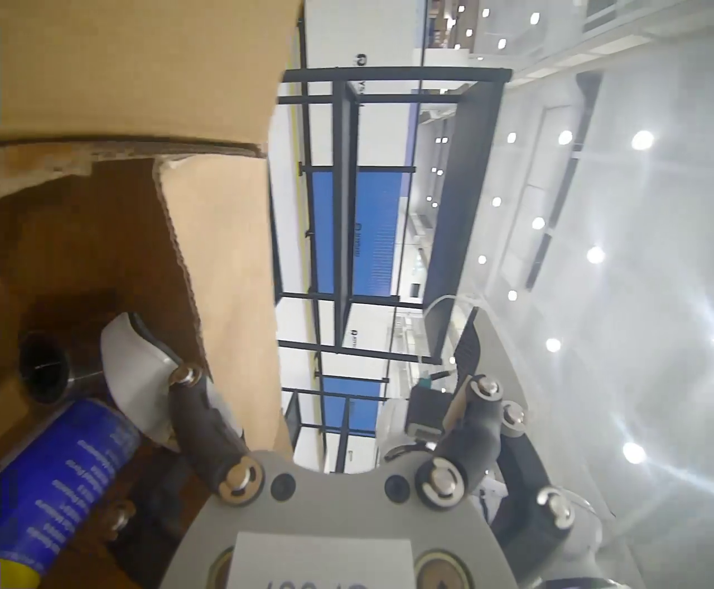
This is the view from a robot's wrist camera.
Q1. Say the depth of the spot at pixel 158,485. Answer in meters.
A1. 0.07

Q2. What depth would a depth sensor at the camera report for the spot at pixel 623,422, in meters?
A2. 3.48

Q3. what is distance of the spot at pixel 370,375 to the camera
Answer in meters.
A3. 3.71

